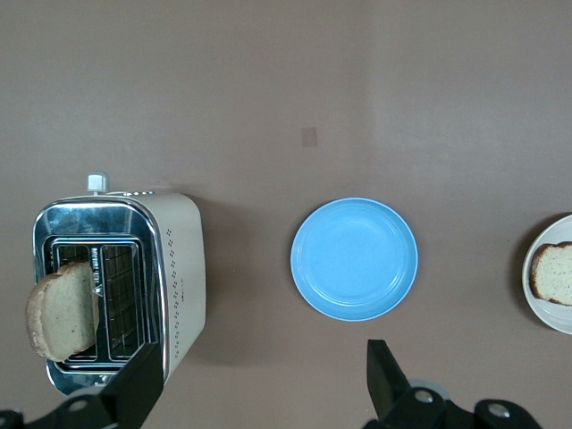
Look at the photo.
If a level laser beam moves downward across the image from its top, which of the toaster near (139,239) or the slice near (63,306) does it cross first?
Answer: The toaster
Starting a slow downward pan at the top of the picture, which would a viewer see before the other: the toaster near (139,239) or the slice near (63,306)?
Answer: The toaster
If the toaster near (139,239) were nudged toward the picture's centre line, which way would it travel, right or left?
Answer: Right
